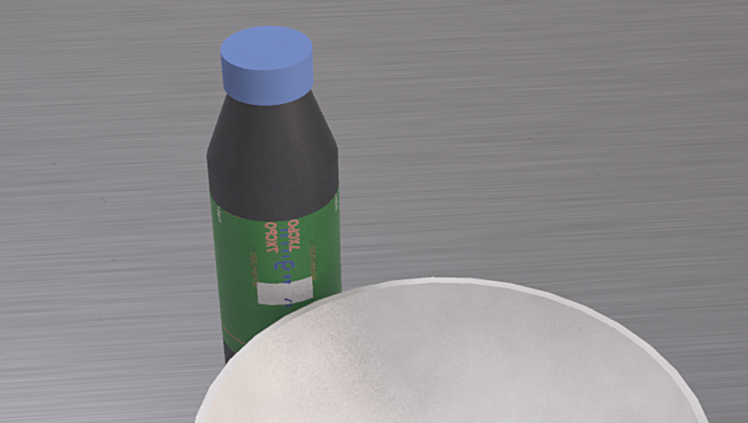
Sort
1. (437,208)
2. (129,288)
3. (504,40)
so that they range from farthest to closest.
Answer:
(504,40), (437,208), (129,288)

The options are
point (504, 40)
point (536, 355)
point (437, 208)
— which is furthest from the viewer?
point (504, 40)

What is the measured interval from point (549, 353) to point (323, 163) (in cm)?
10.5

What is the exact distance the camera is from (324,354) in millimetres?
484

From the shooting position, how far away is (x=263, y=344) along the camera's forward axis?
469 millimetres

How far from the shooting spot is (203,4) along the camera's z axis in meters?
0.769

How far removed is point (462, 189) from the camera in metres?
0.620

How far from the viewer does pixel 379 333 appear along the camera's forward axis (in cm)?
49.2

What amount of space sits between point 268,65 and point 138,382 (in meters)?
0.144

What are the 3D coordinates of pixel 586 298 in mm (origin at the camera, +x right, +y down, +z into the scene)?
(85, 35, 557)

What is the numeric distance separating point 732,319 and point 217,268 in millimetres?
205

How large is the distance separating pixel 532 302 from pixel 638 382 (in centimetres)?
4.8

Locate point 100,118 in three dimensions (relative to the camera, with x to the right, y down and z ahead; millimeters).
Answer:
(-132, -45, 671)

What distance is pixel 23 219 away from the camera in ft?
1.979

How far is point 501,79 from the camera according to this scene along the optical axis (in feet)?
2.295

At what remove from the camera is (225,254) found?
1.585 feet

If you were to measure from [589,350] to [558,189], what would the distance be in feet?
0.503

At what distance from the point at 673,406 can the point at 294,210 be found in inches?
5.51

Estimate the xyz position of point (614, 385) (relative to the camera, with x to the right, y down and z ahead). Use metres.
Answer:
(0.082, 0.059, 0.471)

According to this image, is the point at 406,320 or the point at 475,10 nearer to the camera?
the point at 406,320

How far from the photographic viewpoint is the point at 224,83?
0.454 meters

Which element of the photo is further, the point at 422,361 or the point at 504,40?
the point at 504,40
